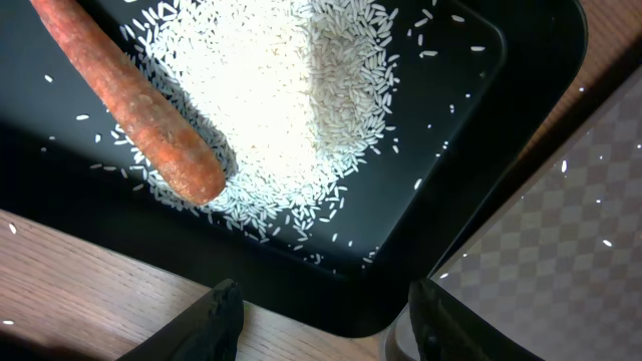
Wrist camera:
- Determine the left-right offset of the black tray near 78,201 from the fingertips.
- 12.6 cm left
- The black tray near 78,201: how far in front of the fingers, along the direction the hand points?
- 7.3 cm
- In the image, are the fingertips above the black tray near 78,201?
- no
